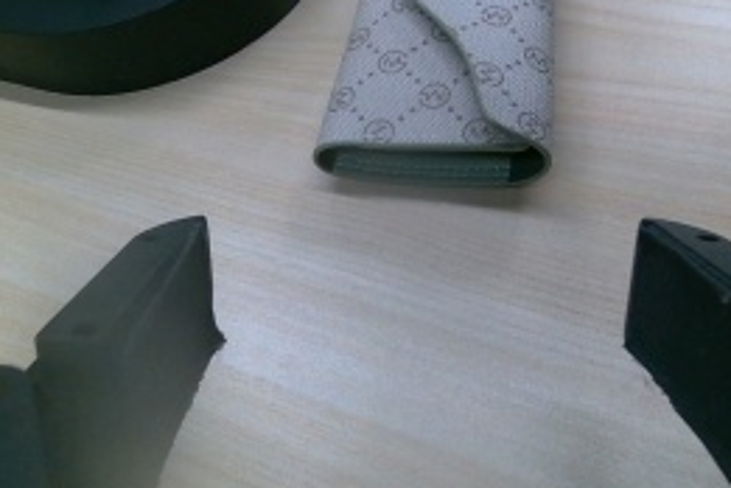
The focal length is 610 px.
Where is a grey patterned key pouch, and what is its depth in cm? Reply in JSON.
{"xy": [438, 113], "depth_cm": 16.3}
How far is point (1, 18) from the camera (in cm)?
25.6
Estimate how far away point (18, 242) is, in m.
0.190
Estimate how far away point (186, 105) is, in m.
0.210
